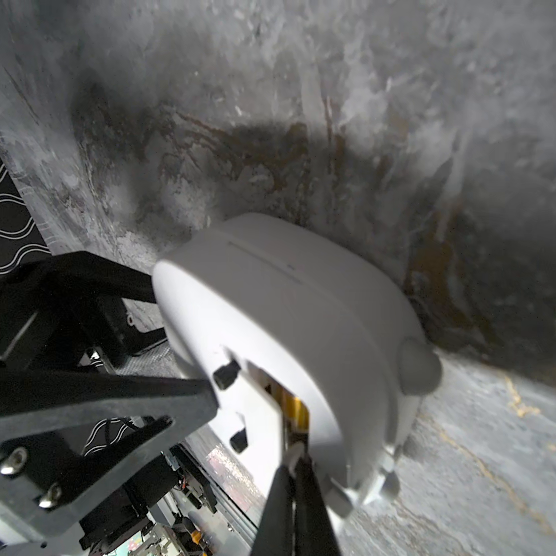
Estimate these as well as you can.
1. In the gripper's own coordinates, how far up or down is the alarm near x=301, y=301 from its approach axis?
Estimate: 50 millimetres up.
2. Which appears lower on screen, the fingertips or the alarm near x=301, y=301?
The fingertips are lower in the image.
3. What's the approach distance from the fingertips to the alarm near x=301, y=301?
10 millimetres from the fingertips.
